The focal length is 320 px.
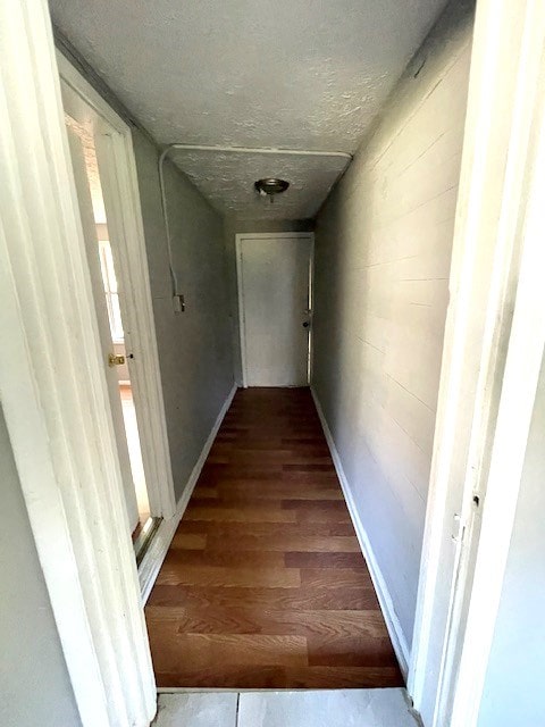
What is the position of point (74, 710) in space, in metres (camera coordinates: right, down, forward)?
(-0.48, 0.84, 0.76)

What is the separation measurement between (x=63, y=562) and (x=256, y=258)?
11.4 ft

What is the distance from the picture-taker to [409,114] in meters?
1.04

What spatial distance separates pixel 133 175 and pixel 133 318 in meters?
0.62

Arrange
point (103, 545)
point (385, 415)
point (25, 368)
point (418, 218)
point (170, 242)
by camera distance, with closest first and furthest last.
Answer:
1. point (25, 368)
2. point (103, 545)
3. point (418, 218)
4. point (385, 415)
5. point (170, 242)

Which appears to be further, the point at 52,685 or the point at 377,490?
the point at 377,490

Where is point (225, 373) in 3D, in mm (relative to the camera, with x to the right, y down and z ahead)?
(-512, 105, 3426)

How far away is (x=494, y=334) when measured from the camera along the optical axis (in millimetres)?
587

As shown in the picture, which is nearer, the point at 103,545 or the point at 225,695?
the point at 103,545

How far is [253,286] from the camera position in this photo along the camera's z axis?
12.5ft

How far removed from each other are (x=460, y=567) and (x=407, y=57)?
1.45m

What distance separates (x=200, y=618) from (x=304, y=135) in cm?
222

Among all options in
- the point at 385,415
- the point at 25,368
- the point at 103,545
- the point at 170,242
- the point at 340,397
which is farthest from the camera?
the point at 340,397

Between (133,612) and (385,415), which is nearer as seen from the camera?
(133,612)

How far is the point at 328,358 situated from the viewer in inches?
107

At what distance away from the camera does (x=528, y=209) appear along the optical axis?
1.68 ft

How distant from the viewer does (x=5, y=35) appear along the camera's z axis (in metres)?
0.53

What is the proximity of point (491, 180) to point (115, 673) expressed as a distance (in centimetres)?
143

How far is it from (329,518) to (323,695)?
0.83m

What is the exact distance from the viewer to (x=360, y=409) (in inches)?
65.8

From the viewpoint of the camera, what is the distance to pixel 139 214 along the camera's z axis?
143 cm

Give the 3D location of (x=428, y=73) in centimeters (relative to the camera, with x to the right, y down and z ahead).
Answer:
(44, -83, 90)

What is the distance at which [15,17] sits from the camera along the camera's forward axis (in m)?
0.53
